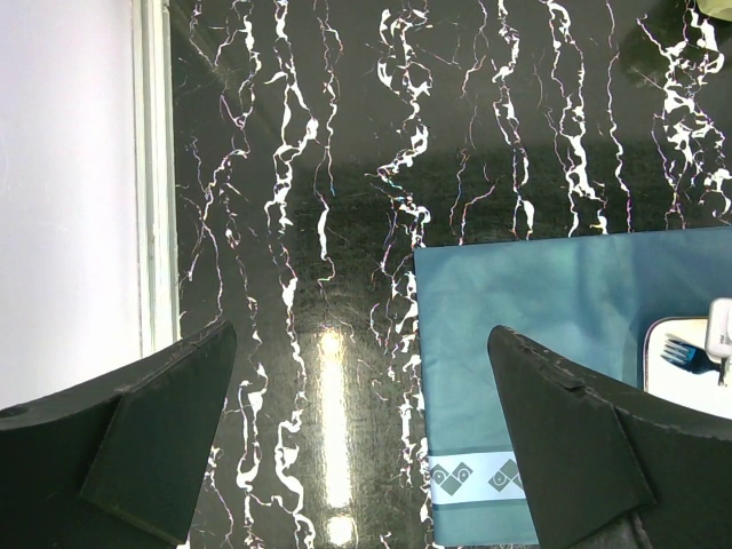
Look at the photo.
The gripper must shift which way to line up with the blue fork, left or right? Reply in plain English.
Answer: The answer is right.
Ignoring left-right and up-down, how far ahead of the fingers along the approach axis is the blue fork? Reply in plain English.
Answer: Close to 12.4 centimetres.
